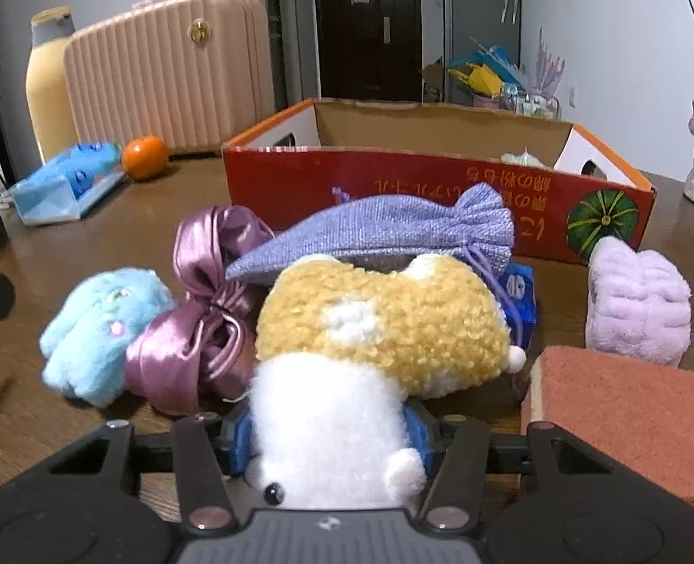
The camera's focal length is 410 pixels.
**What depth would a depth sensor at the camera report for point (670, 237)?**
322 millimeters

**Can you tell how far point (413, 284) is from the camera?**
138 millimeters

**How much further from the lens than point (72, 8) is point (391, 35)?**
1885 millimeters

